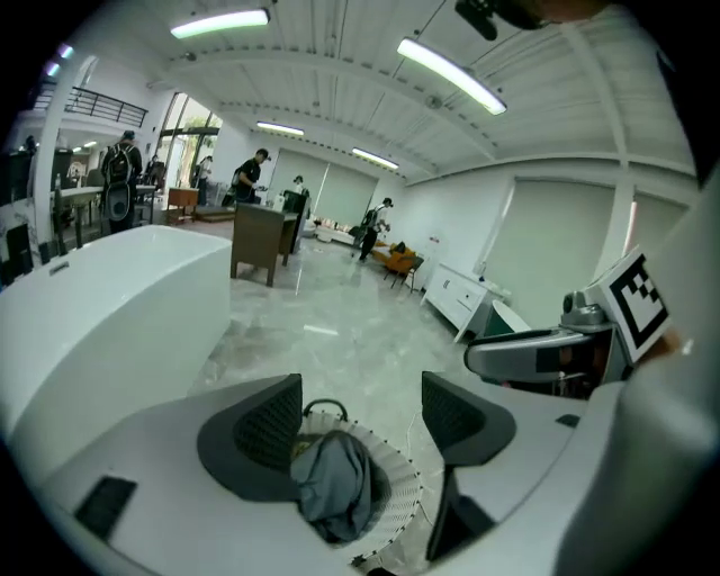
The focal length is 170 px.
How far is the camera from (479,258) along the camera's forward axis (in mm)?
2376

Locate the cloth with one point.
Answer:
(335, 485)

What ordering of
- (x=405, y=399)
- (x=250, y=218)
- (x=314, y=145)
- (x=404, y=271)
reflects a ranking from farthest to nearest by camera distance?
(x=314, y=145) → (x=404, y=271) → (x=250, y=218) → (x=405, y=399)

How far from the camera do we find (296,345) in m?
1.076

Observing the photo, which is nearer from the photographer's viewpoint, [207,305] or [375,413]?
[207,305]

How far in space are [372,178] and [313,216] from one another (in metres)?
2.185

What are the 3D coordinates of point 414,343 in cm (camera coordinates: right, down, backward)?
(50.6, 53.7, -160.3)

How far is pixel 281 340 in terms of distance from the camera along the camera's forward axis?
1067mm

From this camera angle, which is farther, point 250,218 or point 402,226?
point 402,226

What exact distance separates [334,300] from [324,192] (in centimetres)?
424.1

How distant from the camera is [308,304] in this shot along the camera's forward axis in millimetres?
1601

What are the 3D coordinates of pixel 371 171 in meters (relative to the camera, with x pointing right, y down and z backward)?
(0.255, -3.579, -4.547)

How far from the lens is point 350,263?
358.0 cm

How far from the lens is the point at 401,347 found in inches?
58.45

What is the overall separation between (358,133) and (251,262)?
3.604 m

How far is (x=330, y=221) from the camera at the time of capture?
5104mm

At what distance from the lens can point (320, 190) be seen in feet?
15.138

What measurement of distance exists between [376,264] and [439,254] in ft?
5.507
